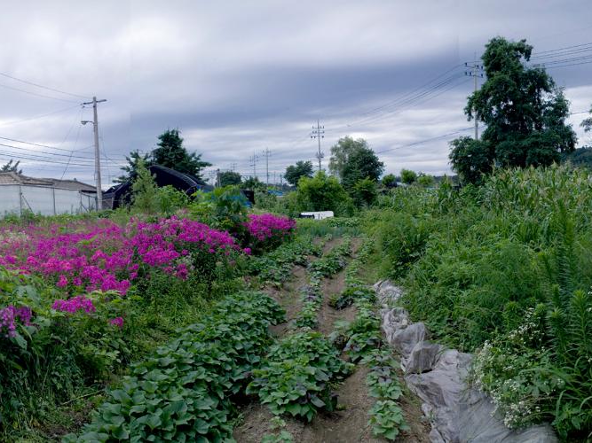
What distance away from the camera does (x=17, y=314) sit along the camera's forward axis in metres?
3.54

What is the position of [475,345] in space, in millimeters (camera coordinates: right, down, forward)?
(1677, 1160, 4487)

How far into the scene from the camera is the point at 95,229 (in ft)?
31.8

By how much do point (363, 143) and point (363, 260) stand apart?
45.5 metres

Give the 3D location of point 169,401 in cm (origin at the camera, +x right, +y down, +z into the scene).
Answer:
(-98, 140, 367)

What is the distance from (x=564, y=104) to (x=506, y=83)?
3935 mm

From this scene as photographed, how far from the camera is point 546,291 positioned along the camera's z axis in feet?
11.9

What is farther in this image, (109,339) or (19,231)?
(19,231)

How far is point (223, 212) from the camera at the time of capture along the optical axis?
40.4 feet

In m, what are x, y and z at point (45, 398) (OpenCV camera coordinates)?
(-2.02, 1.43, 3.79)

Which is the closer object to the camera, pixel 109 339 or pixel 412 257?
pixel 109 339

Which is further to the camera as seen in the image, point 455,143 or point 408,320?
point 455,143

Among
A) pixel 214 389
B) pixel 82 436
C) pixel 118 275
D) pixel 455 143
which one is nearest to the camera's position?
pixel 82 436

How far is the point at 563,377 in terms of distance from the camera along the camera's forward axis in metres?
3.10

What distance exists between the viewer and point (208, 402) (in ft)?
12.4

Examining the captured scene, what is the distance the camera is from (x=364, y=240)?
15.6 m

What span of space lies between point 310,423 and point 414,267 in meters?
4.09

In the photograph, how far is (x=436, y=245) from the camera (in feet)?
26.3

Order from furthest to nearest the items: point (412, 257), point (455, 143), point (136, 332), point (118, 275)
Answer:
point (455, 143) → point (412, 257) → point (118, 275) → point (136, 332)

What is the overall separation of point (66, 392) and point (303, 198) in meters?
29.2

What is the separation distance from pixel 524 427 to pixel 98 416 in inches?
117

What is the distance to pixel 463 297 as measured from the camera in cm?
502

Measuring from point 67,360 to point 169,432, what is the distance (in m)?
1.47
